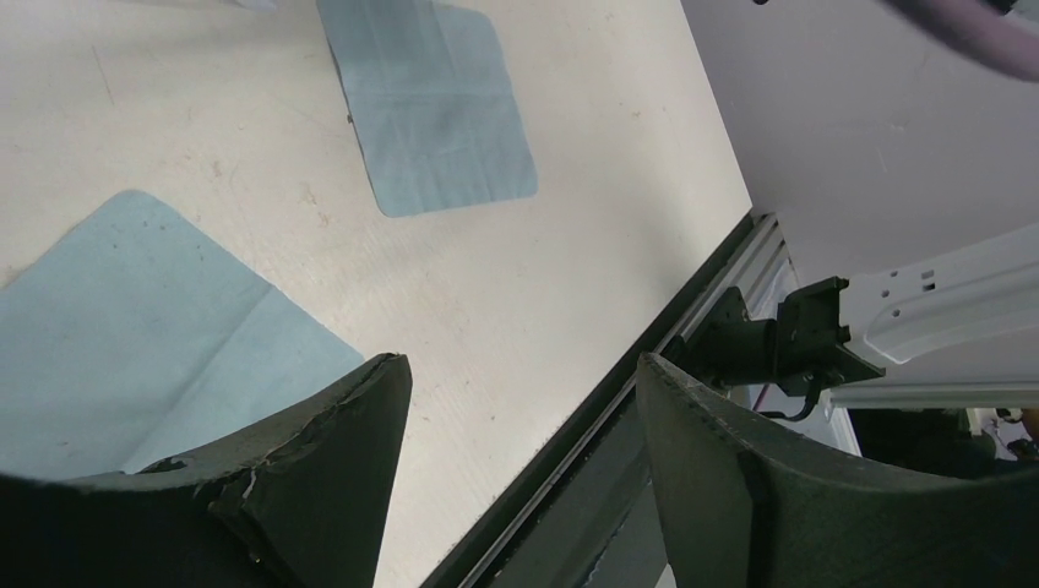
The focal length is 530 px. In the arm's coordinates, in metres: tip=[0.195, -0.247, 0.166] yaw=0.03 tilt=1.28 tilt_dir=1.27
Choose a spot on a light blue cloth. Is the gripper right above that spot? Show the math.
Light blue cloth: pixel (417, 49)
Going straight down, the gripper lands at: (287, 392)
Offset right in the image ≈ 0.050 m
Offset up in the image ≈ 0.215 m
Image right, in the arm's axes = (cos(yaw), sin(yaw)) = (cos(0.03), sin(0.03)) = (1.000, 0.030)
Image up, in the arm's axes = (-sin(yaw), cos(yaw)) = (-0.030, 1.000)
Move = offset right * image right + offset up * image up = 0.050 * (1.000, 0.030) + 0.215 * (-0.030, 1.000) = (0.044, 0.216) m
New position = tip + move = (0.195, -0.247) + (0.044, 0.216) = (0.239, -0.031) m
Length of the move = sqrt(0.044^2 + 0.216^2) = 0.220 m
Lined up (within 0.02 m)? 0.220 >= 0.02, so no
